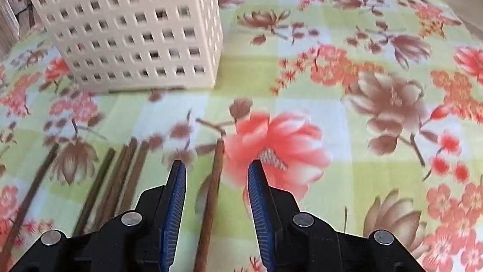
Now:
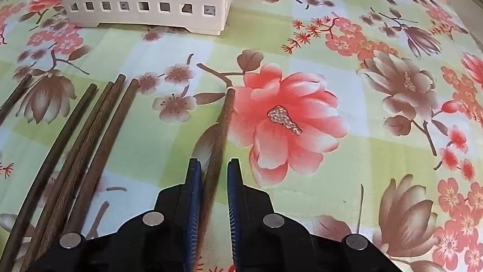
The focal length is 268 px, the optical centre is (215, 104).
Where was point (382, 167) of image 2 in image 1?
[366, 187]
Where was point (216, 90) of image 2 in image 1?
[212, 141]
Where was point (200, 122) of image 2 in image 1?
[201, 171]
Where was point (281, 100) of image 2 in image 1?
[269, 142]
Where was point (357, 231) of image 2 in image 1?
hidden
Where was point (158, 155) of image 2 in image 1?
hidden
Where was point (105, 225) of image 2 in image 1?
hidden
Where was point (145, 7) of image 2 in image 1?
[145, 74]
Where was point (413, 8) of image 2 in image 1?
[400, 14]
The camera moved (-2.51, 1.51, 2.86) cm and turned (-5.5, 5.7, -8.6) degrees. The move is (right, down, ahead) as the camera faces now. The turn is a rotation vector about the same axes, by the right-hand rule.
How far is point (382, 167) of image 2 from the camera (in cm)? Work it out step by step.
Match in image 1: (366, 187)
Lens distortion: too large to triangulate
Depth by eye ≈ 13.5 cm
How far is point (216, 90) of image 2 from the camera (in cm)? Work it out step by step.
Match in image 1: (212, 141)
Lens distortion: small
Corrected for the turn = (212, 141) rotated by (5.5, -5.7, 8.6) degrees = (182, 112)
Shift in x = 182 - 216 = -34 px
Pixels from centre = 182 - 215 = -33 px
Depth = (focal length * move right - pixels from centre * move ahead) / shift = (268 * (-2.51) - (-33) * 2.86) / (-34) = (-672.68 - (-94.38)) / (-34) = -578.3 / (-34) = 17.0 cm
